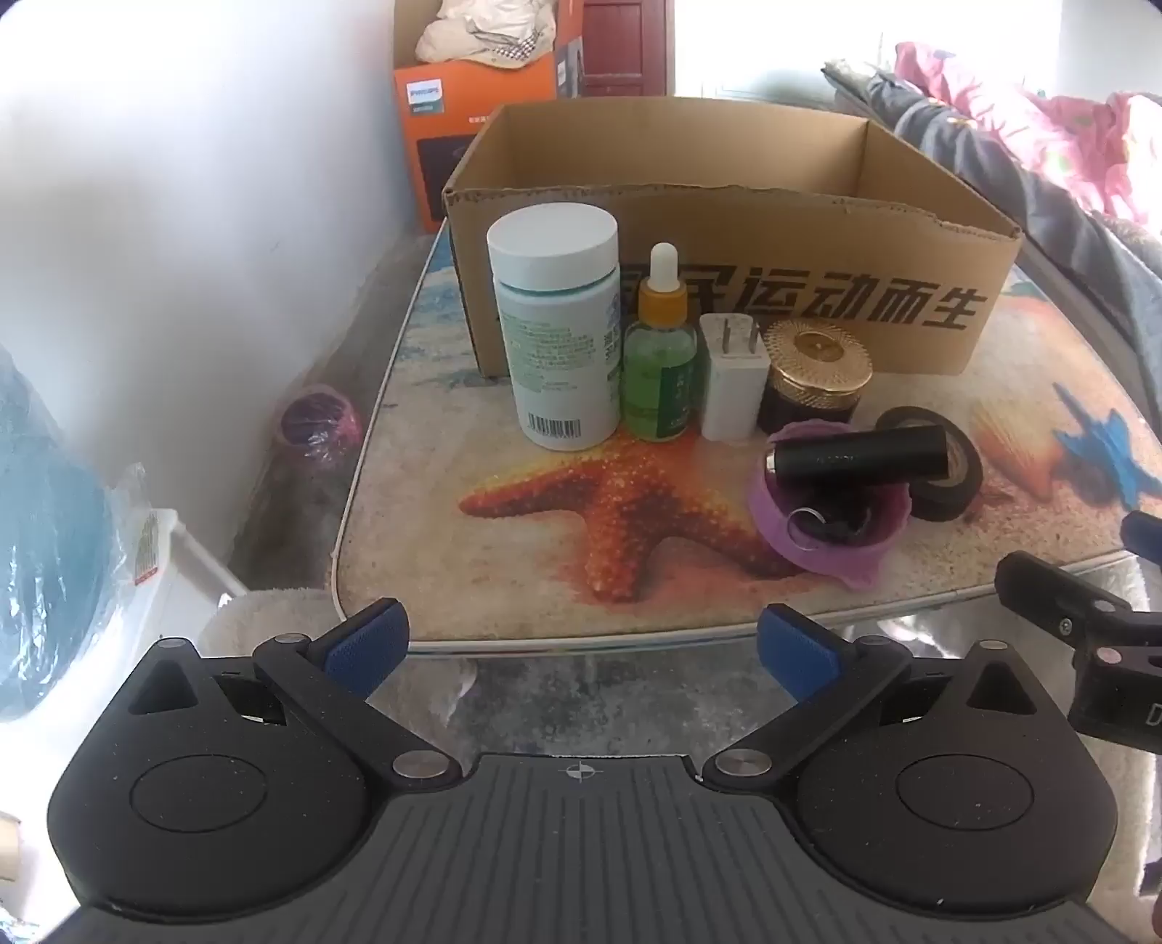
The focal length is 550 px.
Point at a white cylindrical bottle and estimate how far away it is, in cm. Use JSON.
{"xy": [550, 253], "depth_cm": 17.9}
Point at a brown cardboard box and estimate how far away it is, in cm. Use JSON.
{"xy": [789, 211], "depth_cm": 20.9}
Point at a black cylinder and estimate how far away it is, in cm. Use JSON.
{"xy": [849, 460], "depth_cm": 19.7}
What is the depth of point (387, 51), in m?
1.076
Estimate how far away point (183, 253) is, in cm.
60.4
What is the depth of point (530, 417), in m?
0.247
